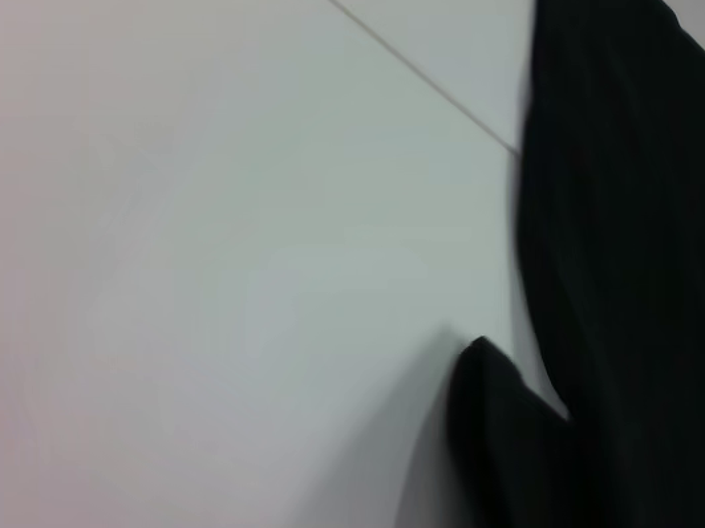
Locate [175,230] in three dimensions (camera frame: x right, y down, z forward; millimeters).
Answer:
(-51, -10, 232)

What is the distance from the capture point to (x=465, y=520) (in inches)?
9.87

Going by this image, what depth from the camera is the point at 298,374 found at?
236 millimetres

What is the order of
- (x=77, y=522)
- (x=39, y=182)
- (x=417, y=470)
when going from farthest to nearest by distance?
1. (x=417, y=470)
2. (x=39, y=182)
3. (x=77, y=522)

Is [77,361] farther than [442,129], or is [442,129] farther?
[442,129]

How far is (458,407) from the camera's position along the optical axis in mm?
272

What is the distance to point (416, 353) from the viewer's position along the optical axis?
27.3 centimetres

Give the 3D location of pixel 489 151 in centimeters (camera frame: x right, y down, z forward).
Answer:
(6.1, -5.1, 36.5)

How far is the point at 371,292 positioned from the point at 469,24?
0.646 feet

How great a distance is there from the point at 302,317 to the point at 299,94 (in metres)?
0.094

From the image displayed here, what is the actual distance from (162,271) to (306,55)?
0.416 ft

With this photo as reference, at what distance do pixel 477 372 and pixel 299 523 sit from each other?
0.303 feet

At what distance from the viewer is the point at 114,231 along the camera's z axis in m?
0.218

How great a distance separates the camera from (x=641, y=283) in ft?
1.263

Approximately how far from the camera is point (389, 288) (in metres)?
0.279

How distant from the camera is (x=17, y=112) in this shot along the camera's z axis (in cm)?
21.7

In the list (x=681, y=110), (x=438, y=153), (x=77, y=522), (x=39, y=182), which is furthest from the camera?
(x=681, y=110)

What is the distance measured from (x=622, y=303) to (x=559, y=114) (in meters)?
0.105

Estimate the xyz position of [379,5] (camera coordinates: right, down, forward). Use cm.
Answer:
(1.2, -11.6, 36.3)

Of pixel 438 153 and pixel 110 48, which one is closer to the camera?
pixel 110 48

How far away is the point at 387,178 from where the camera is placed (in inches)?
12.13

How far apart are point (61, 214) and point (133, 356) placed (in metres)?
0.042

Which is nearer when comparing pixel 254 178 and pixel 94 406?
pixel 94 406
